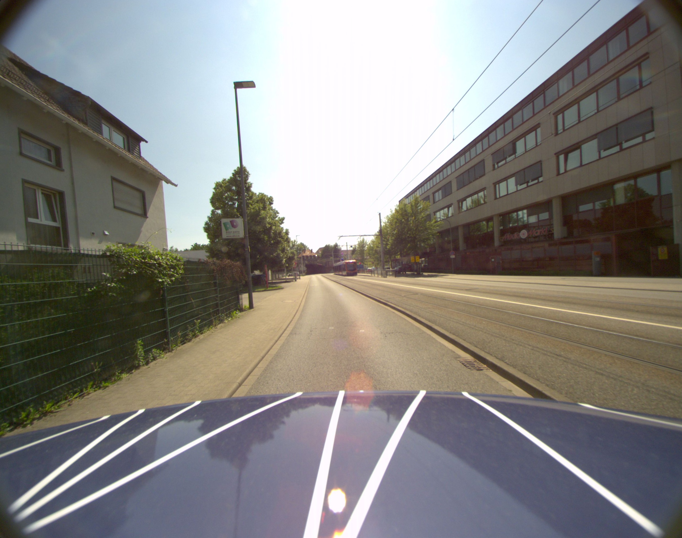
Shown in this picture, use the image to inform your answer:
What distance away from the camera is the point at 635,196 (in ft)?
56.3

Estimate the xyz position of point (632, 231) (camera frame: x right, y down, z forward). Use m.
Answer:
(21.19, -2.97, 17.50)

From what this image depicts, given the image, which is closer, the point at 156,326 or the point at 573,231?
the point at 156,326

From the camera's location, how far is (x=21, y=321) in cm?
255

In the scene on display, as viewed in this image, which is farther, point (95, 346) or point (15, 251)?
point (15, 251)

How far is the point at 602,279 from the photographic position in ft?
51.1

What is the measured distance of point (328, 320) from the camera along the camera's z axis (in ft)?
25.9

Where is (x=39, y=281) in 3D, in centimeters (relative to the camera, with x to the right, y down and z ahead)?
(-341, 11, 270)

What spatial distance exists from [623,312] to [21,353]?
11.2m

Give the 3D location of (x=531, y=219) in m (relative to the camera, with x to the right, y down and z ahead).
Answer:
(20.39, -5.65, 25.79)

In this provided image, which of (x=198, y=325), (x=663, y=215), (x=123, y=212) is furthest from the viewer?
(x=663, y=215)

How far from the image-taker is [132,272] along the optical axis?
3.82m

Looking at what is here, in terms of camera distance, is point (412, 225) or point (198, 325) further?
point (412, 225)

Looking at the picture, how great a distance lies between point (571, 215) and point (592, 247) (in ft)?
15.0

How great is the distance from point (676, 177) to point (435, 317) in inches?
805

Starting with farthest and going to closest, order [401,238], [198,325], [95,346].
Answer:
[401,238] > [198,325] > [95,346]

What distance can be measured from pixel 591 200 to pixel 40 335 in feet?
99.3

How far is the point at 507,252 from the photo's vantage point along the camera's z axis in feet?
87.0

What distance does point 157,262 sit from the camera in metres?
4.44

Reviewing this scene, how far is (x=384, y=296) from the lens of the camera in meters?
12.5

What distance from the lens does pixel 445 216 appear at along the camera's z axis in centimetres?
4055

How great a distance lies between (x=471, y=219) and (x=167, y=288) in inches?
1446

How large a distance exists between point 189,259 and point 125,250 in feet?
117
